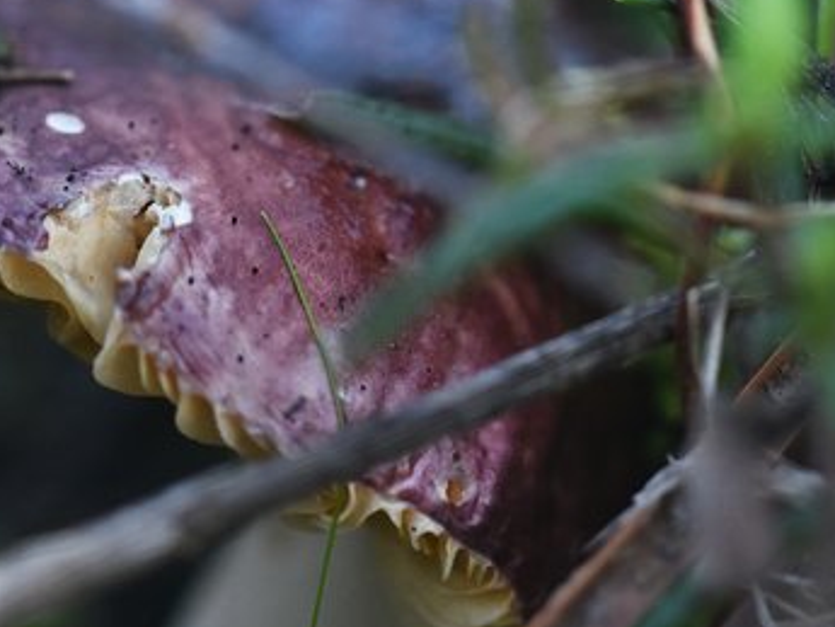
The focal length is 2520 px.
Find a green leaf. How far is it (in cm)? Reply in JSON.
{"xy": [526, 221], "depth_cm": 16.0}
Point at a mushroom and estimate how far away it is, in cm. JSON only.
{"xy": [223, 342], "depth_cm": 20.2}
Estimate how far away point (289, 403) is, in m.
0.203
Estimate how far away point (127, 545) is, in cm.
16.6
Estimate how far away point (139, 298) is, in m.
0.202
